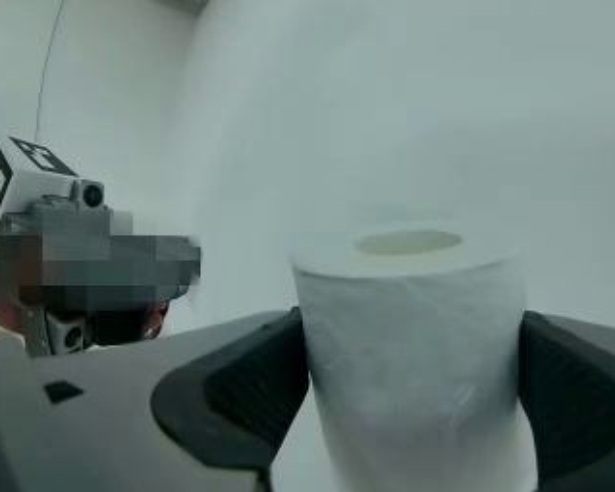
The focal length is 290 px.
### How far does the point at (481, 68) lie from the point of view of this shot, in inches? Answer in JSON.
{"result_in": 10.1}

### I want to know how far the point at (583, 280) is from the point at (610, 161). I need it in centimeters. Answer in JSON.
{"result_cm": 11.9}

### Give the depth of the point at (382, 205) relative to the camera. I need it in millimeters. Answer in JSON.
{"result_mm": 391}

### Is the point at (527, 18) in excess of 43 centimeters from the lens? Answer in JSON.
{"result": false}

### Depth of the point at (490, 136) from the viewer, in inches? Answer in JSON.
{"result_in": 10.2}

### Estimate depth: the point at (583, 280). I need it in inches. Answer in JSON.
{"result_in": 7.7}

